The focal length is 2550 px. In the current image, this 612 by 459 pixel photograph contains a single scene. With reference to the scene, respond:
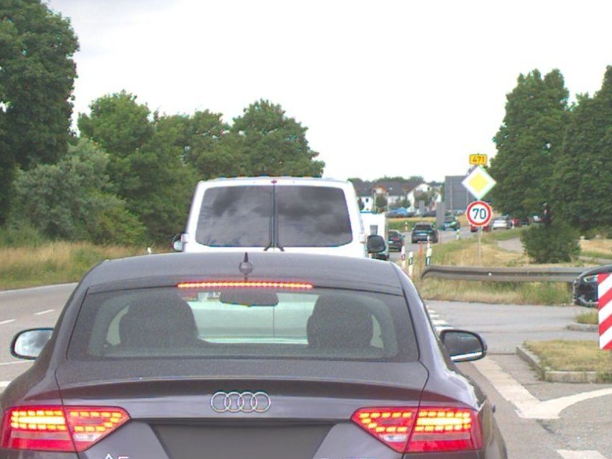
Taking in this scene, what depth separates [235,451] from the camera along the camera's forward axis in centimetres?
784

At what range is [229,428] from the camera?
7.80 m

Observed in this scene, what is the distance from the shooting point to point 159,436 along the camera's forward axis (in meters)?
7.88

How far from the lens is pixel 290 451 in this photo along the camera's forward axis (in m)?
7.85

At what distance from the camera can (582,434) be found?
1824cm

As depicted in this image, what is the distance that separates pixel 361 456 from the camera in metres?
7.85

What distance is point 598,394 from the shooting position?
73.1 ft

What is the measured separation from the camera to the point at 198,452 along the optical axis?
25.7ft

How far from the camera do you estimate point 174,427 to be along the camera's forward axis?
7837mm
